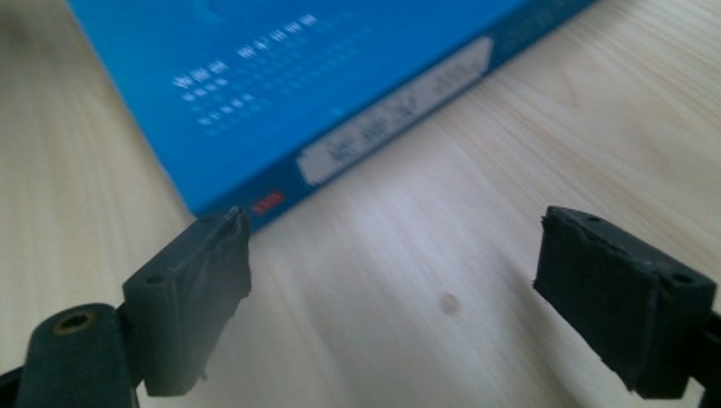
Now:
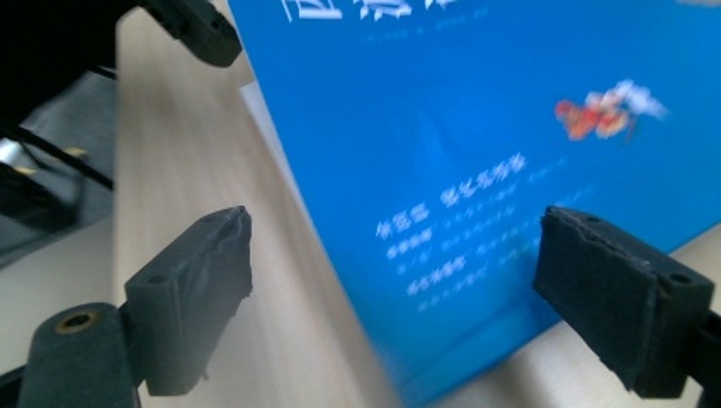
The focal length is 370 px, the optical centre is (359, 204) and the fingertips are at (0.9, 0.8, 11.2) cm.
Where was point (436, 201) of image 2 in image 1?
[232, 57]
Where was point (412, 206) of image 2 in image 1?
[207, 63]
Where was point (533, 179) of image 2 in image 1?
[323, 31]
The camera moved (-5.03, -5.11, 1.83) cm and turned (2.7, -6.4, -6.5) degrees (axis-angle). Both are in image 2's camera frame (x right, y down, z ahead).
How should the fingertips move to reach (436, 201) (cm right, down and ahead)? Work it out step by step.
Same point in image 1: (232, 57)
Lens distortion: small
With the camera's turn undone = (232, 57) rotated by (-2.7, 6.4, 6.5) degrees = (294, 70)
Parallax in x = 294 − 436 = -142 px
Pixels from centre = 294 − 359 = -65 px
Depth = (focal length × move right − pixels from centre × move ahead) / parallax = (370 × (-5.03) − (-65) × 1.83) / (-142) = (-1861.1 − (-118.95)) / (-142) = -1742.15 / (-142) = 12.3 cm
Right of the camera = (x − centre x) × depth / focal length = (436 − 359) × 12.3 / 370 = 2.6 cm
Down from the camera = (y − centre y) × depth / focal length = (201 − 204) × 12.3 / 370 = -0.1 cm
From the fingertips = (right, down, depth) − fingertips = (2.6, -0.1, 12.3) − (0.9, 0.8, 11.2) = (1.7, -0.9, 1.1) cm
Would closing now pinch that exact spot? maybe
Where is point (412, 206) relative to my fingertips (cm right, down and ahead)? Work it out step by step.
Same point in image 1: (207, 63)
Lens distortion: small
With the camera's turn undone = (207, 63) rotated by (-2.7, 6.4, 6.5) degrees = (270, 74)
Parallax in x = 270 − 412 = -142 px
Pixels from centre = 270 − 359 = -89 px
Depth = (focal length × move right − pixels from centre × move ahead) / parallax = (370 × (-5.03) − (-89) × 1.83) / (-142) = (-1861.1 − (-162.87)) / (-142) = -1698.23 / (-142) = 12.0 cm
Right of the camera = (x − centre x) × depth / focal length = (412 − 359) × 12.0 / 370 = 1.7 cm
Down from the camera = (y − centre y) × depth / focal length = (206 − 204) × 12.0 / 370 = 0.1 cm
From the fingertips = (right, down, depth) − fingertips = (1.7, 0.1, 12.0) − (0.9, 0.8, 11.2) = (0.8, -0.7, 0.8) cm
Would closing now pinch that exact spot? maybe
